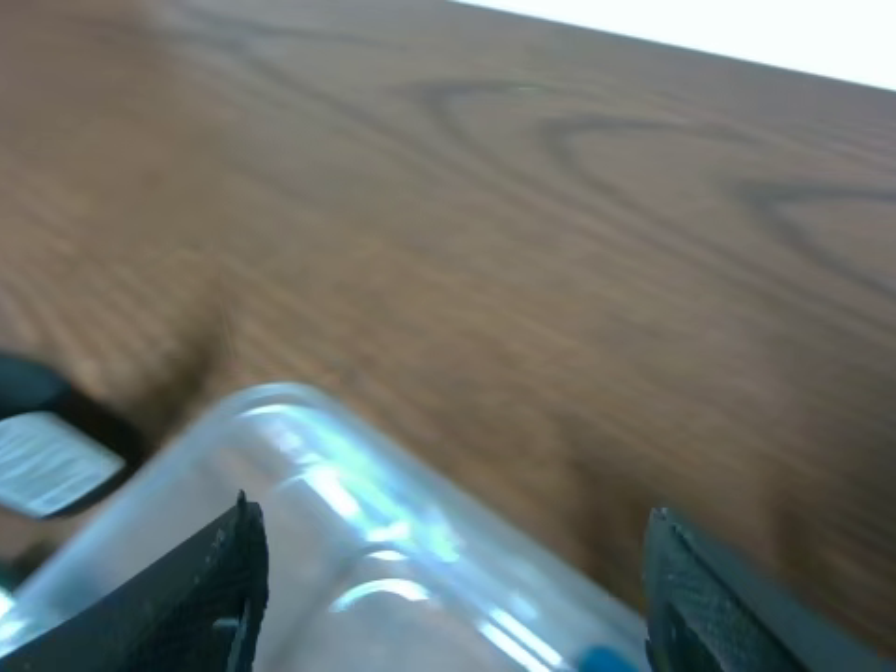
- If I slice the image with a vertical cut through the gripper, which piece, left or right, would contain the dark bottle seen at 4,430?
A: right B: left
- B
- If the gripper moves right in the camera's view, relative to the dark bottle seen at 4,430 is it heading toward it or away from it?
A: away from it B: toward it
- A
